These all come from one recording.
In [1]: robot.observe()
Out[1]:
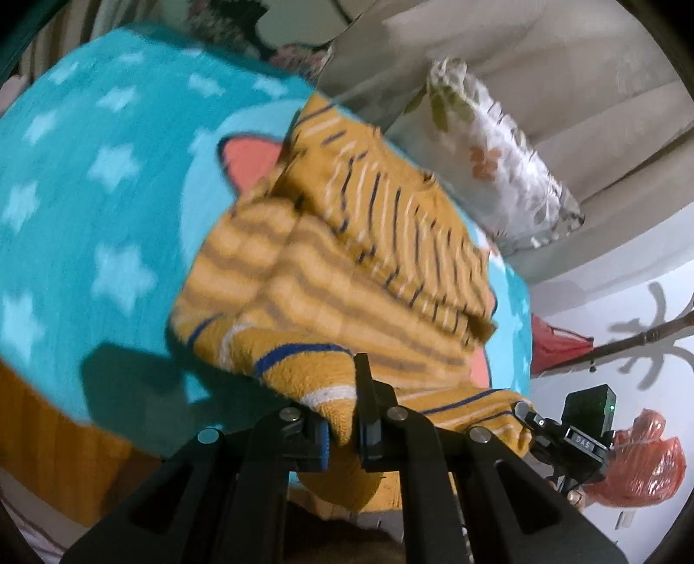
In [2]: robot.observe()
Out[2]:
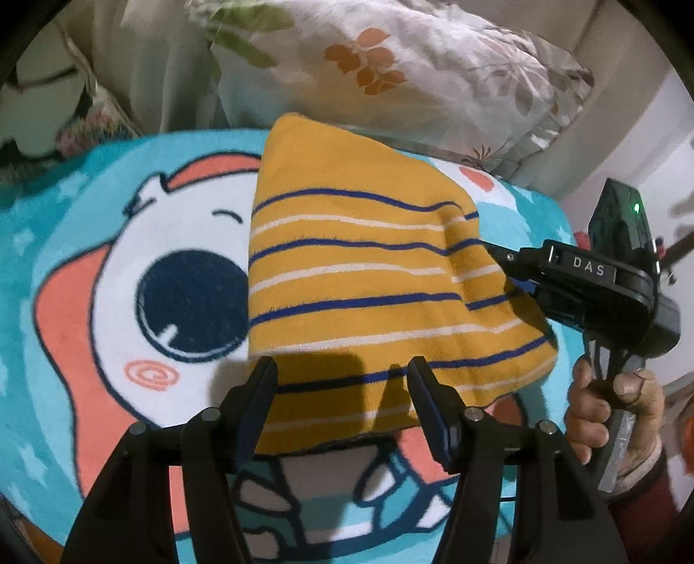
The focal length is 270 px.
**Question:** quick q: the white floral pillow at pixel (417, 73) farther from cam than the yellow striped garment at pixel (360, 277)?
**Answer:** Yes.

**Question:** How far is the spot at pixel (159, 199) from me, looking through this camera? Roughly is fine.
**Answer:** Around 20cm.

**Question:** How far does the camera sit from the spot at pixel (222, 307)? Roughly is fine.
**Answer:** It's about 19cm away.

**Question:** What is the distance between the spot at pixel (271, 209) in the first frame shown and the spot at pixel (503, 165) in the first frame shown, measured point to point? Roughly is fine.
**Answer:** About 42cm, straight-line.

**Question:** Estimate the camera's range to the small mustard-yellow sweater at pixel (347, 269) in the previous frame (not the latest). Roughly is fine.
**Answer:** Approximately 24cm.

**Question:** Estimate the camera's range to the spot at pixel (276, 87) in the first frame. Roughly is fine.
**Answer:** Somewhere near 31cm.

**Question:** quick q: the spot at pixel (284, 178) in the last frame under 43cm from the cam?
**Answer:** Yes.

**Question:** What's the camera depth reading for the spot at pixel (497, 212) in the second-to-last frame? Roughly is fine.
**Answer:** That's 48cm.

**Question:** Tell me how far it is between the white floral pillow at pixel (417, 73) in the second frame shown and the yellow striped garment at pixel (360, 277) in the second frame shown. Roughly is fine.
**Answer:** Around 22cm, point to point.

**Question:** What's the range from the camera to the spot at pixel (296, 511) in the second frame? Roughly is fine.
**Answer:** 14cm, roughly.

